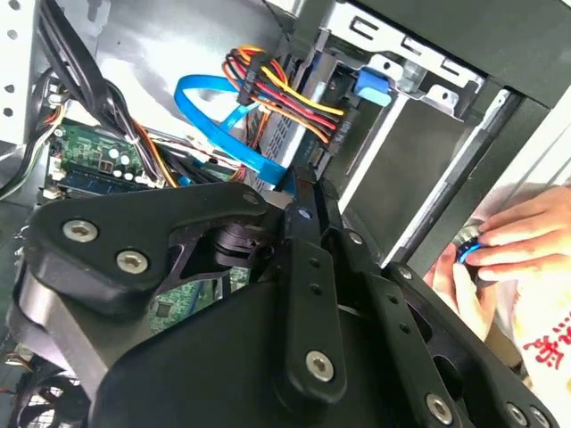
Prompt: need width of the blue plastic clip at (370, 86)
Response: around 0.016 m

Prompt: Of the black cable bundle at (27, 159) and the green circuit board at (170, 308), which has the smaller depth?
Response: the black cable bundle

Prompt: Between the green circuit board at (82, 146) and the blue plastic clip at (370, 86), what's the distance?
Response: around 0.245 m

